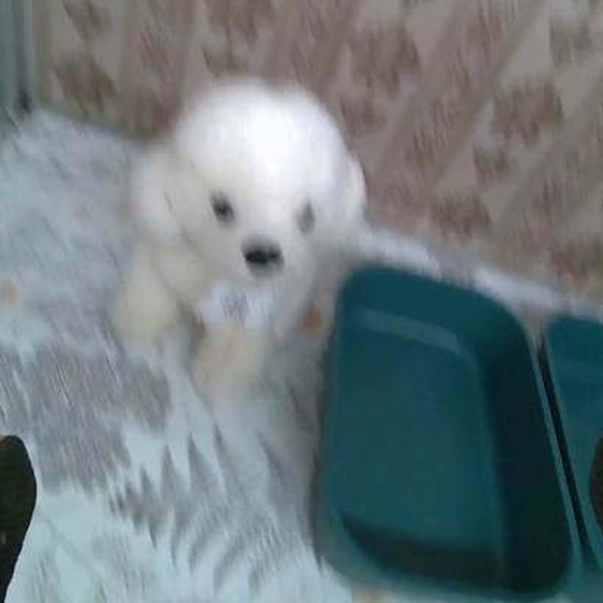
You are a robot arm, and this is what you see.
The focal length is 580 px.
For the fingers to point straight at the dark teal tub seen at (444, 495), how much horizontal and vertical travel is needed in inches? Round it. Positive means right and up. [4, -11]
Does the TCP fall short of the dark teal tub seen at (444, 495) after 4 inches along its heading? yes
